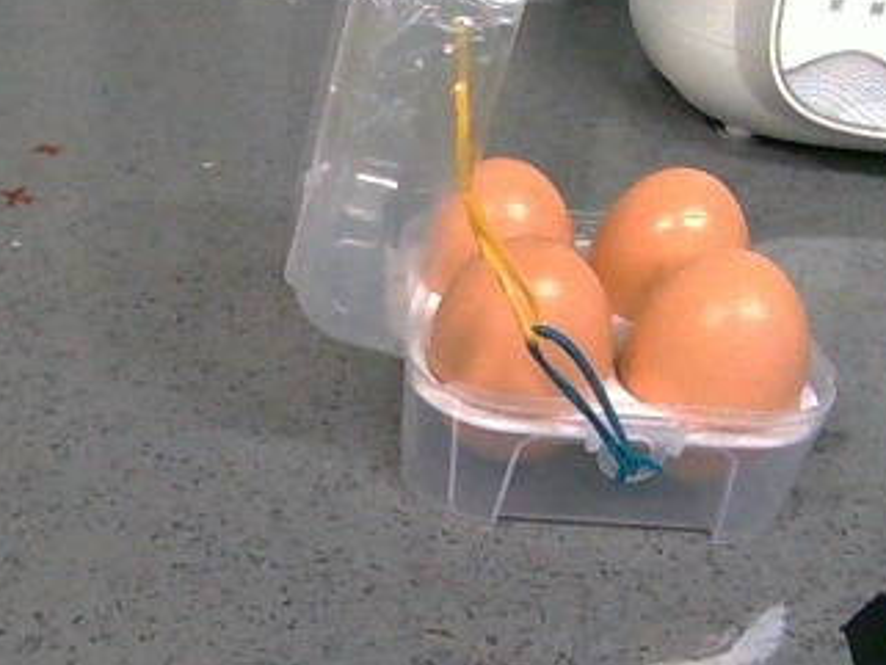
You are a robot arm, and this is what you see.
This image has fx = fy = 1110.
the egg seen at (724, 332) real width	4 cm.
